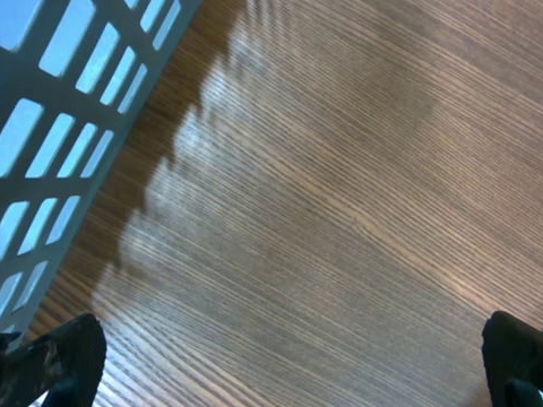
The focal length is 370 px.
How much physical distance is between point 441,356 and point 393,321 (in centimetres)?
4.0

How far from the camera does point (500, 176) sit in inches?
9.13

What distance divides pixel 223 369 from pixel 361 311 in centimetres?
9.8

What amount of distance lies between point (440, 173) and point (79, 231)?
0.239 meters

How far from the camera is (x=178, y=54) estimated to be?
244 mm

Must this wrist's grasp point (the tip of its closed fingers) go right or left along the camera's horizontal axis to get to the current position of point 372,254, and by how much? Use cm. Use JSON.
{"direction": "right", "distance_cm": 6.1}

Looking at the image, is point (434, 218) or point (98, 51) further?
point (434, 218)

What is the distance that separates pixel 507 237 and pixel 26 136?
0.271 m

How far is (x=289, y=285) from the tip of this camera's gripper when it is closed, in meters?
0.146

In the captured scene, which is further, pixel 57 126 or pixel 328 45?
pixel 328 45

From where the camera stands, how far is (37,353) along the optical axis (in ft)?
0.252

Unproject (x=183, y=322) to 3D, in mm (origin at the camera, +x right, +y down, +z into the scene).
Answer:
(-57, 78, 243)

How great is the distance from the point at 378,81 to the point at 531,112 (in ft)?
0.342

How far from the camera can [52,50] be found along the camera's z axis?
142 mm

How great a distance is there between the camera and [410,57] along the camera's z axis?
0.772ft

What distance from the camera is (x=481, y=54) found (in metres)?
0.233

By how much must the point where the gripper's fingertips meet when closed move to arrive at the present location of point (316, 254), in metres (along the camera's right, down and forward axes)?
(0.024, 0.000, 0.144)

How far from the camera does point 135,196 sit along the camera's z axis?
0.245 metres

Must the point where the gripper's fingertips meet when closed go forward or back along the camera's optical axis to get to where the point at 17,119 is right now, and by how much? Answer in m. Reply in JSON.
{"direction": "forward", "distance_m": 0.049}

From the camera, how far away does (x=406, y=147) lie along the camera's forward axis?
23.6 centimetres

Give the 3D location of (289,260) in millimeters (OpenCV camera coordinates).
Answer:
(12, 37, 240)

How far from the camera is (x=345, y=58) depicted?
238 mm

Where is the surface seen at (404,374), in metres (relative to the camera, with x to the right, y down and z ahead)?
(0.088, 0.113, 0.235)

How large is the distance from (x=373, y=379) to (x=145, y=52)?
0.244 meters

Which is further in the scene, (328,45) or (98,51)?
(328,45)
